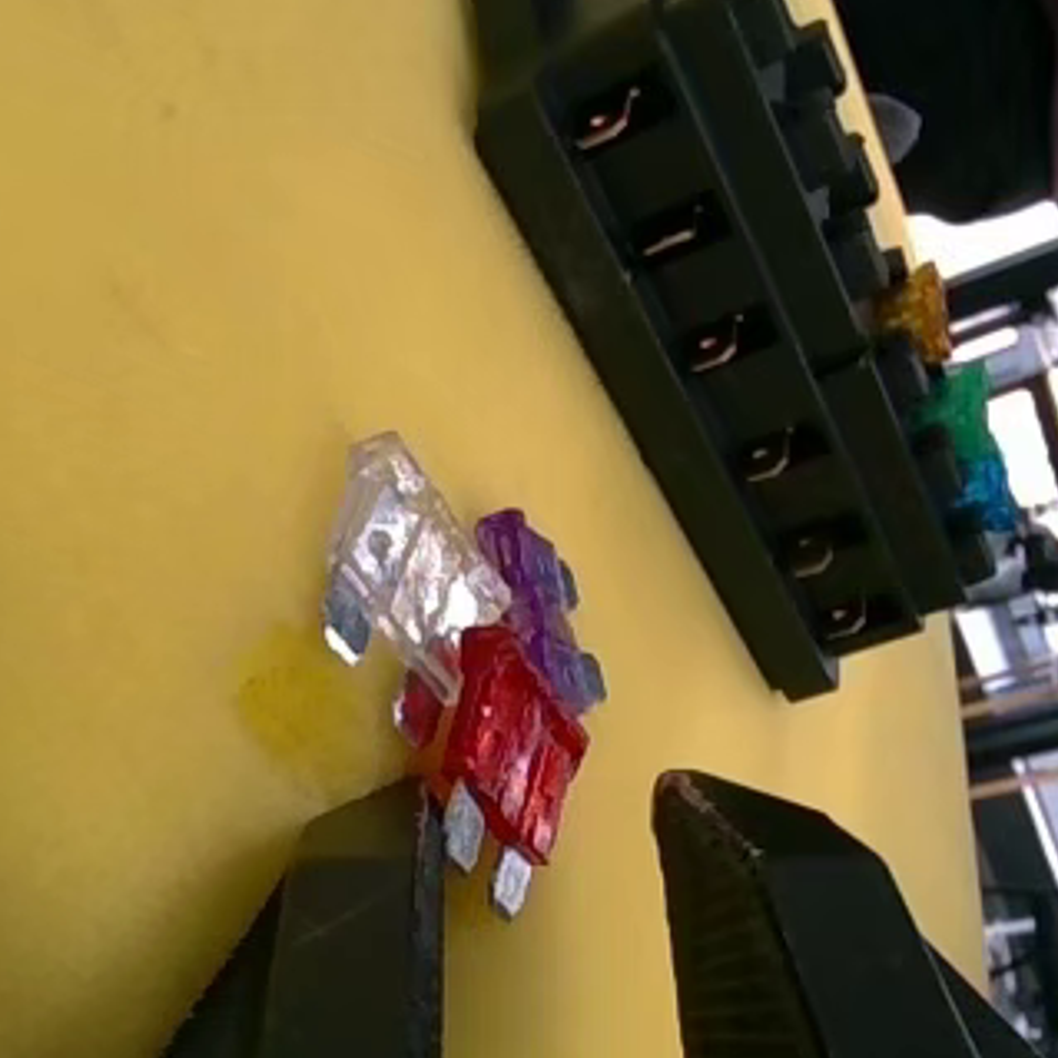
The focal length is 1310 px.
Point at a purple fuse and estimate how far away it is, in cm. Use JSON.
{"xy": [545, 595], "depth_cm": 12.0}
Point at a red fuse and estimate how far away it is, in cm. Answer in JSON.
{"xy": [515, 751], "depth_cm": 10.6}
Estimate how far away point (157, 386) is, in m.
0.083
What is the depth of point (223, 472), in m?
0.087
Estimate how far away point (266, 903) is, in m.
0.079
